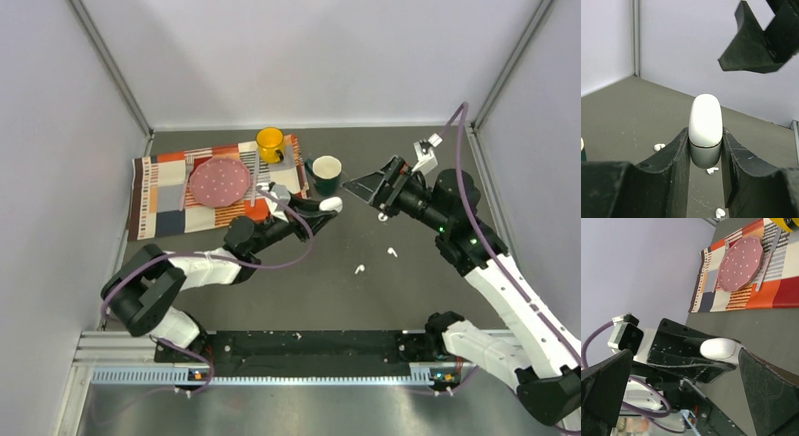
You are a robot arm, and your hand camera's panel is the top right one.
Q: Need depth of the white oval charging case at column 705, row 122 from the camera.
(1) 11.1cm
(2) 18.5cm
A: (1) 11.1cm
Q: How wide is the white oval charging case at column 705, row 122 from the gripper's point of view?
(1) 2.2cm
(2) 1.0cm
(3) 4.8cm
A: (1) 2.2cm
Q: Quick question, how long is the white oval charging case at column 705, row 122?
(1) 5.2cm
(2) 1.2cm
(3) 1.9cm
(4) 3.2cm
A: (1) 5.2cm
